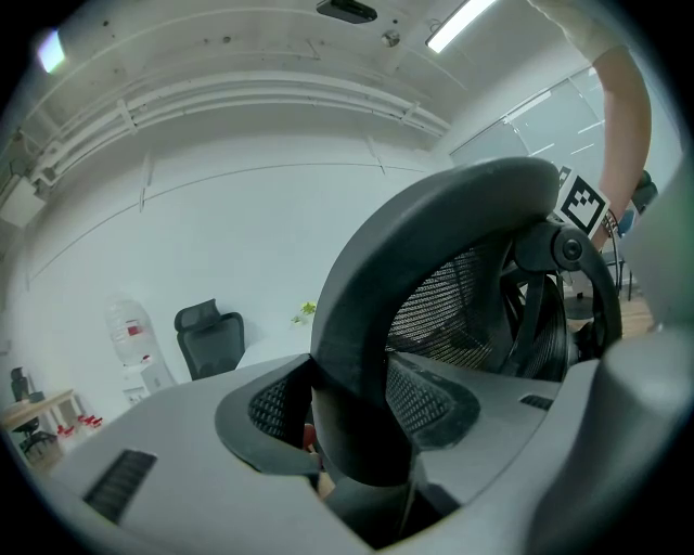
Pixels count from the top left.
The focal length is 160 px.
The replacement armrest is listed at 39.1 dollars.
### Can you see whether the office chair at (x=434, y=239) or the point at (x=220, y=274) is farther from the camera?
It's the point at (x=220, y=274).

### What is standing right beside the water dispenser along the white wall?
A black mesh office chair

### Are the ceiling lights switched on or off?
The ceiling lights are switched on.

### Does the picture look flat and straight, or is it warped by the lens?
Warped, with a strong fisheye curve

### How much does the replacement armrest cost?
39.1 dollars

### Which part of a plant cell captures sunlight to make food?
The chloroplast

